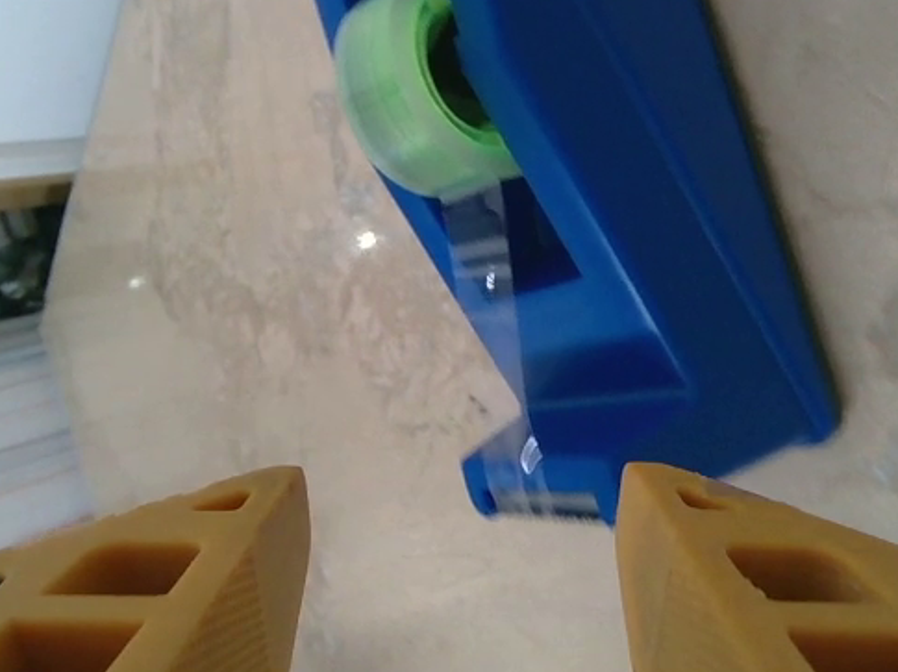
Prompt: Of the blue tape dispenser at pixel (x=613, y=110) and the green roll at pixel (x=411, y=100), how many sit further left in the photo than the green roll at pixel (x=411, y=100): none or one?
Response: none

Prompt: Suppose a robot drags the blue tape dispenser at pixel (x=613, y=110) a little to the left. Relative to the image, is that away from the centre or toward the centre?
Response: toward the centre

